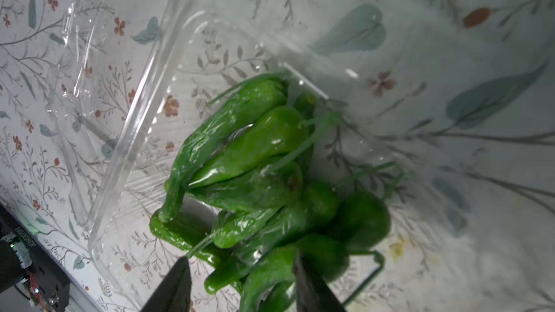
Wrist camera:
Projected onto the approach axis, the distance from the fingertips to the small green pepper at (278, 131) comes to 1.2 in.
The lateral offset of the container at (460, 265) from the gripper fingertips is 4.1 in right.
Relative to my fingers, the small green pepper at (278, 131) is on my right.
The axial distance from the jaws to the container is 0.4 in.
